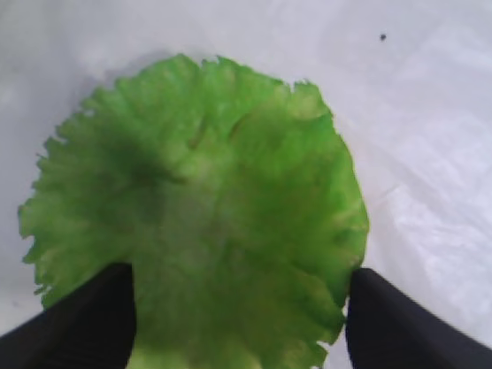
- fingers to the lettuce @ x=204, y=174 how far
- 4.0 cm.
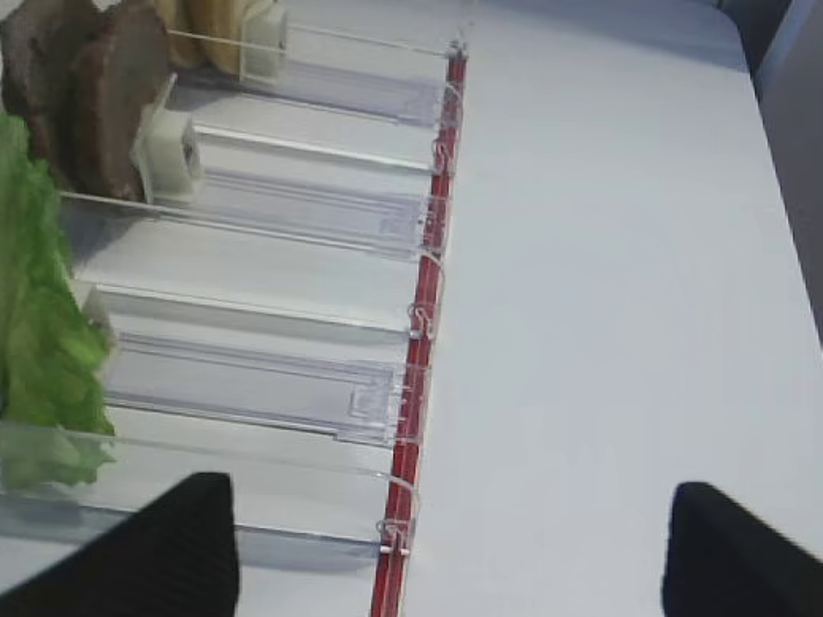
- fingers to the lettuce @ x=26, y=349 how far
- 20.4 cm.
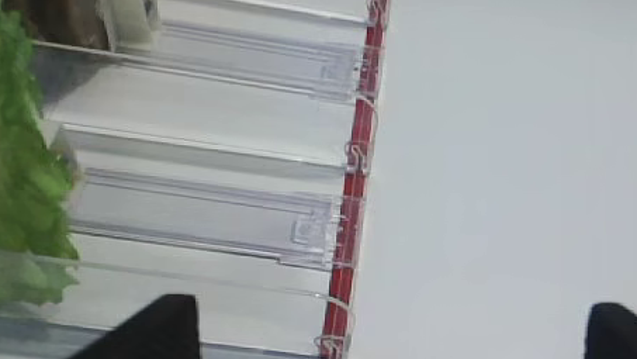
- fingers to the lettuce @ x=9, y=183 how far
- 19.4 cm.
